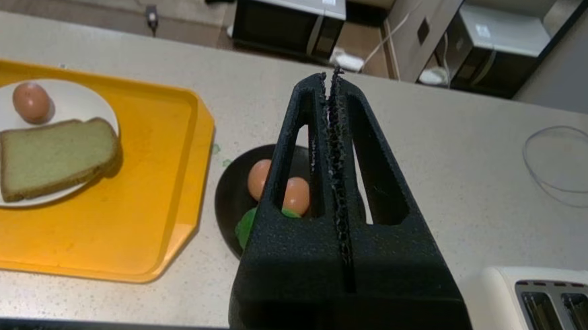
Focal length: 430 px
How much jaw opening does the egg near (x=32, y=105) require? 43 millimetres
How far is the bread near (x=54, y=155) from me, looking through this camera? 531 millimetres
